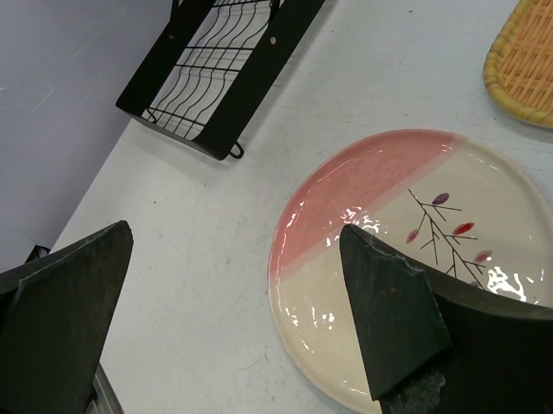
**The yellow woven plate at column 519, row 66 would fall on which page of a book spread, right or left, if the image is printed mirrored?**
Left.

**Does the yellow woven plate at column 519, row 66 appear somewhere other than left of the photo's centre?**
Yes.

